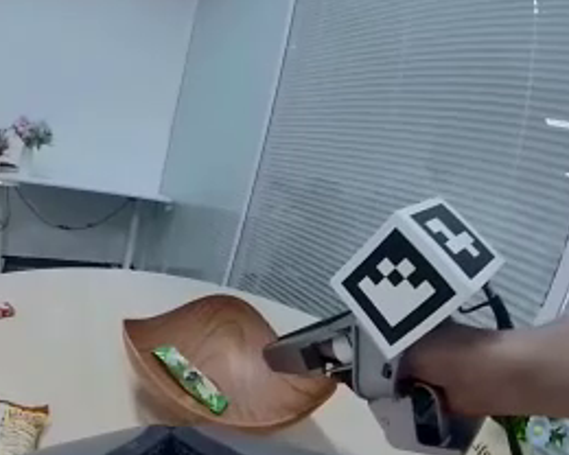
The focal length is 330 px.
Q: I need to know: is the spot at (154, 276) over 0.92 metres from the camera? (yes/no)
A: No
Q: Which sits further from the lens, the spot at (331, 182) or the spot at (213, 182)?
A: The spot at (213, 182)
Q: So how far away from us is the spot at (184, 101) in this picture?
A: 2.08 metres
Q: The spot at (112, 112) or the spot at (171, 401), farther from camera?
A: The spot at (112, 112)
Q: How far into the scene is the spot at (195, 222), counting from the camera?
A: 1.75 metres
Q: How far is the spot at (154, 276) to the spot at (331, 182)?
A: 0.66 metres
